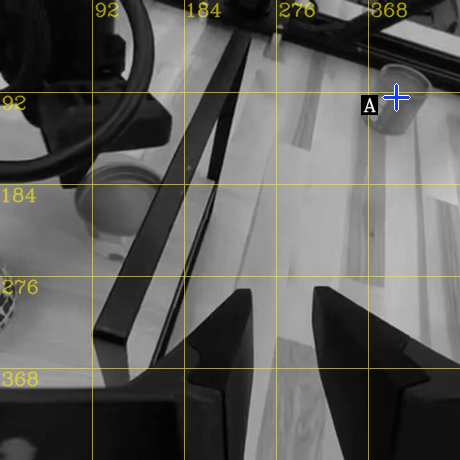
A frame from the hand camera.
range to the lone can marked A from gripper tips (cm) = 43.6
